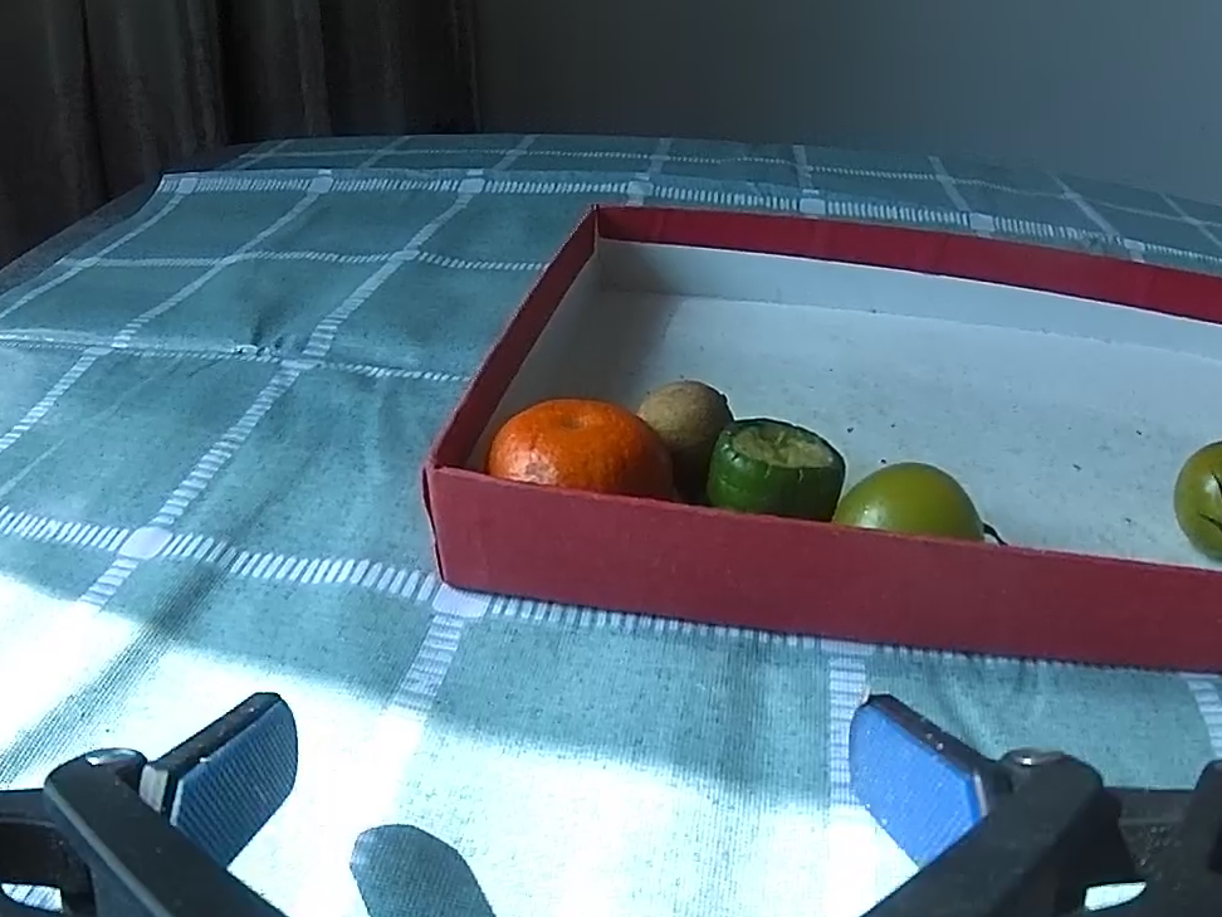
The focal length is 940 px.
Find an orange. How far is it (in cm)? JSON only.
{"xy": [581, 459], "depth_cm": 20.6}
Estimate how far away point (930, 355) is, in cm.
31.0
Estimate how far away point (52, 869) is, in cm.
8.3
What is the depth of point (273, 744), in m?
0.129
